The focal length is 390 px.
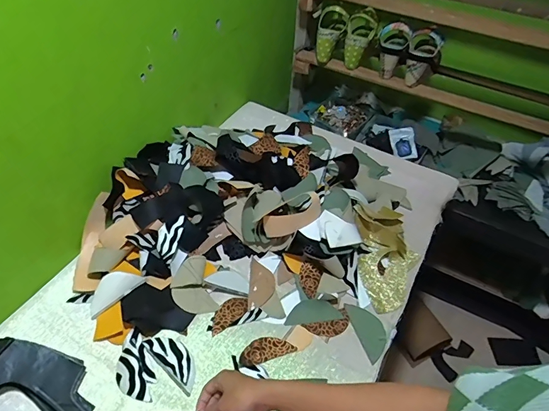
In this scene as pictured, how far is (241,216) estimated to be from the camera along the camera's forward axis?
0.797 m

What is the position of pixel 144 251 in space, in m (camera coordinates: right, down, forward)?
(-0.250, 0.088, 0.750)

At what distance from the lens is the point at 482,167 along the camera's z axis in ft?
3.784

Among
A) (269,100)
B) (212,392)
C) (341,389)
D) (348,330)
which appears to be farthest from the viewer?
(269,100)

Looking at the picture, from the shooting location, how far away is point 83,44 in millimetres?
602

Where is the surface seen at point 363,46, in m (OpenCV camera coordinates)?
(0.229, -0.410, 1.025)

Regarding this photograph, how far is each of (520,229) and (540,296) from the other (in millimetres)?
377

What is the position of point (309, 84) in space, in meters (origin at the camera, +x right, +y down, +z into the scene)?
(0.124, -0.426, 1.396)

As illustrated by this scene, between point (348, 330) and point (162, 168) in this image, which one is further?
point (162, 168)

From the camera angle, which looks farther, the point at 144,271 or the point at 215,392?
the point at 144,271

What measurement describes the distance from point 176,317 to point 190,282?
69 millimetres

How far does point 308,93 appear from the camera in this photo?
1.395 meters

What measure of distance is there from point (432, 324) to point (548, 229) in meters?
0.553

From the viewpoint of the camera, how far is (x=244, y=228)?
2.619 ft

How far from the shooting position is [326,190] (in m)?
0.833

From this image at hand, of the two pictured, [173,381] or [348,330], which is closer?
[173,381]

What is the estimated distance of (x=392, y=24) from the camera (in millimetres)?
977

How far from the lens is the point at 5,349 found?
60.0 centimetres

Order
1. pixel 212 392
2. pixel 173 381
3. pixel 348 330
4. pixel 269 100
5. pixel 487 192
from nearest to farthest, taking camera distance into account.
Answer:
pixel 212 392 < pixel 173 381 < pixel 348 330 < pixel 487 192 < pixel 269 100

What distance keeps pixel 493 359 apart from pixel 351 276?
1.033 m

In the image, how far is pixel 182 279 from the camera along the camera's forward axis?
734 millimetres

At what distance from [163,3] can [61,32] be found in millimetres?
216

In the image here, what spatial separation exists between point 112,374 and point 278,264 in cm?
34.8
